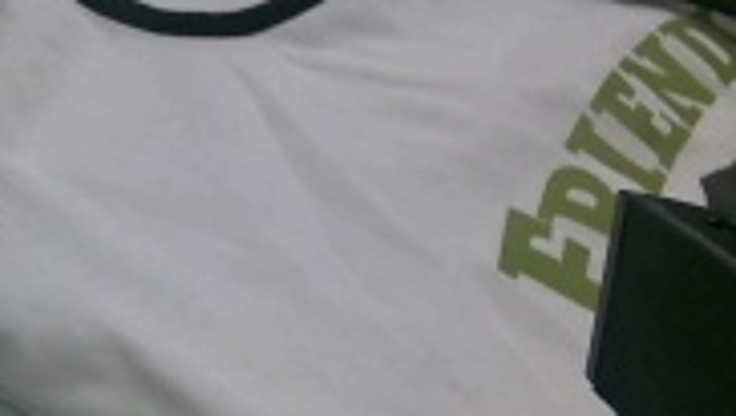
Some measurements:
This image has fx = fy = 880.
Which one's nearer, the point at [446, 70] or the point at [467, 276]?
point at [467, 276]
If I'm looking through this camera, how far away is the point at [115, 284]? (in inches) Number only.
6.0
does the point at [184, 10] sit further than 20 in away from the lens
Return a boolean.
false
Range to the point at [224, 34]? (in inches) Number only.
8.7
